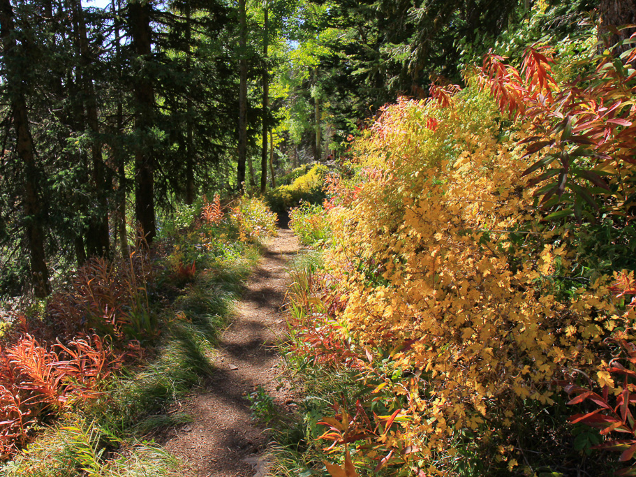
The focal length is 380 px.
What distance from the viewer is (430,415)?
2.05 metres

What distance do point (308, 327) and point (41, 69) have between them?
7.34 meters

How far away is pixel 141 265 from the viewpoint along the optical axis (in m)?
5.40

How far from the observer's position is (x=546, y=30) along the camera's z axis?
5.08 metres

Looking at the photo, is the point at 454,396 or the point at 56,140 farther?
the point at 56,140

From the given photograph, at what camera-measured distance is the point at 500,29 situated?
6103 millimetres

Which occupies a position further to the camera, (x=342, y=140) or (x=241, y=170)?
(x=342, y=140)

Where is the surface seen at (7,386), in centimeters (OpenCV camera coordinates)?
(-287, 137, 345)

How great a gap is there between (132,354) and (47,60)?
21.5ft

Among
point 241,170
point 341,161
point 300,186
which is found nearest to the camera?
point 341,161

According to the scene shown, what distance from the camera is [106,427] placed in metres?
3.03

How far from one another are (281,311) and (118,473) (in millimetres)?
2422

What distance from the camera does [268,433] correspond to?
2846 millimetres

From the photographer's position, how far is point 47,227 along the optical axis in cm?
718

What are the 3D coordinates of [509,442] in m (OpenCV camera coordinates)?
(0.95, 1.01, 1.94)

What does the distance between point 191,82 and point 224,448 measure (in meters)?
8.82

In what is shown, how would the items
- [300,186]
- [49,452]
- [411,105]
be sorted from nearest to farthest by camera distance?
[49,452]
[411,105]
[300,186]

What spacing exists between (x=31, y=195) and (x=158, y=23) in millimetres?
6193

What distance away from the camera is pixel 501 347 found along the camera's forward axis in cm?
172

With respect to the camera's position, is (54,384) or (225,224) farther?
(225,224)

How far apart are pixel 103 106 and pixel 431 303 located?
29.8 ft

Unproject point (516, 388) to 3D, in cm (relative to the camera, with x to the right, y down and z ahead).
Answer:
(78, 59, 154)

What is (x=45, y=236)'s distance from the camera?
730cm
